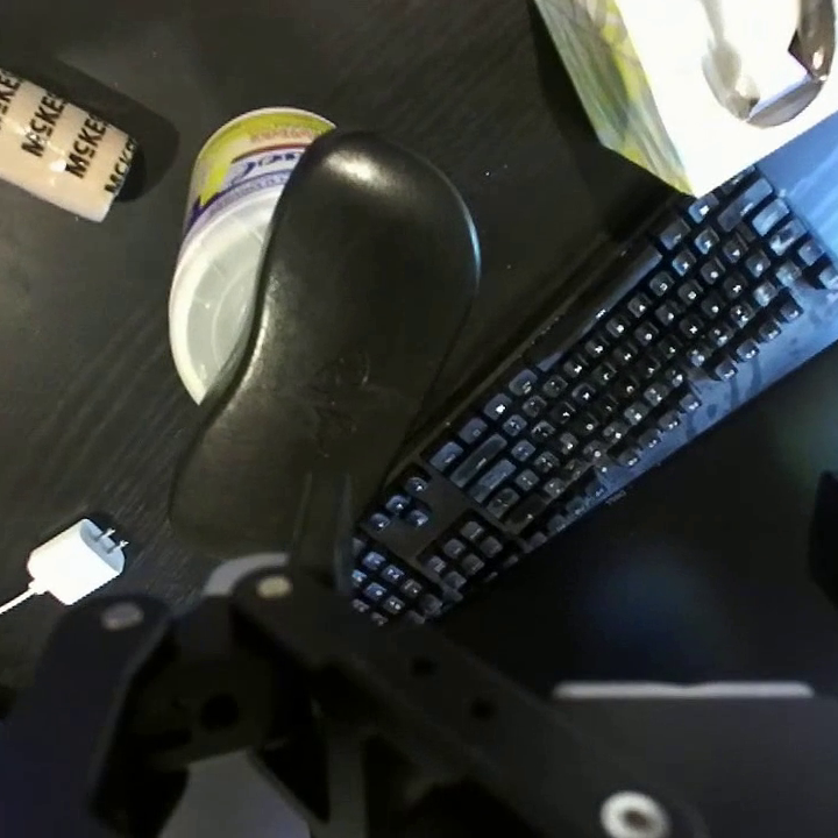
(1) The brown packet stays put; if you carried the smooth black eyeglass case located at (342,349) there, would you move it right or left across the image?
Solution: Left
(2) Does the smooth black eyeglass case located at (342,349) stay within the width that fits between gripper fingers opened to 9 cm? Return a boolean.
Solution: True
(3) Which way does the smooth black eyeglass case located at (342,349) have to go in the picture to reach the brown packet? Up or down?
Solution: Up
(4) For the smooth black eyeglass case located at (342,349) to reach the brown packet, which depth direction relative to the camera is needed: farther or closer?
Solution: Farther
